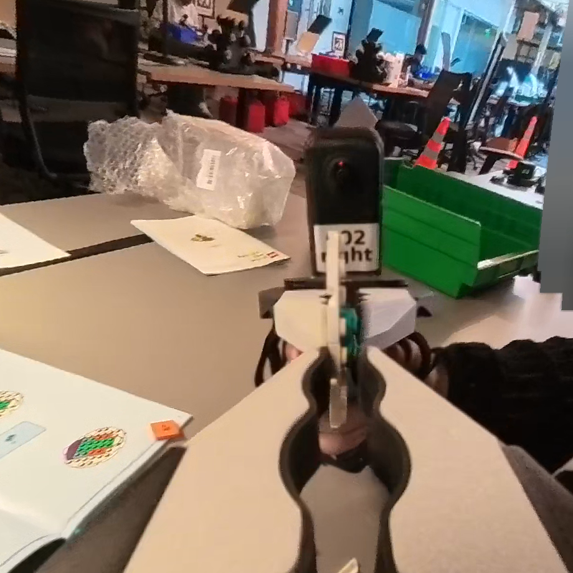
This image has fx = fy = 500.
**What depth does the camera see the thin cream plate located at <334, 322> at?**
15.4 cm

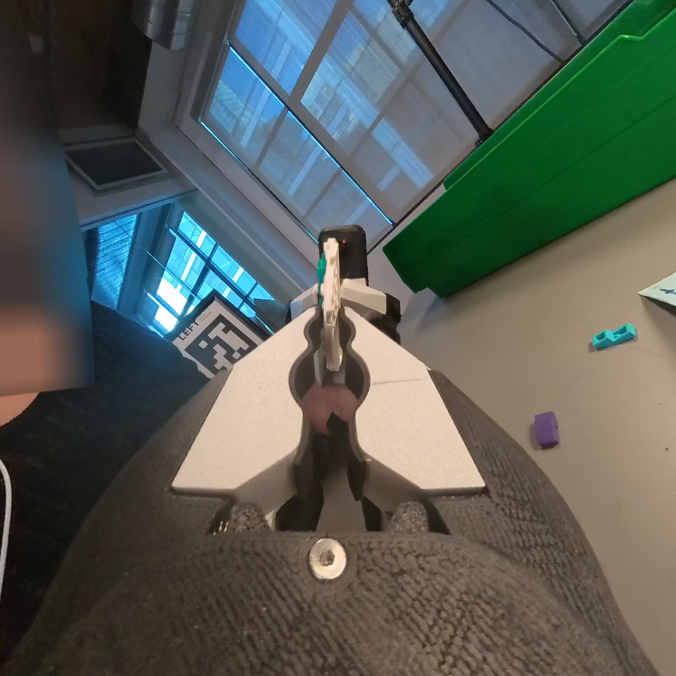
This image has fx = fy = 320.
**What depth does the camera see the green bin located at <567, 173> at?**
25.7 cm

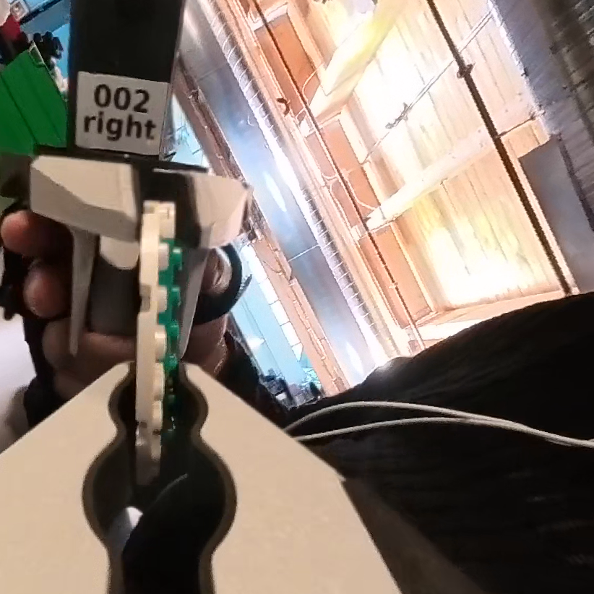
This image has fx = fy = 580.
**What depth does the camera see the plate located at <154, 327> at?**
11.6 cm

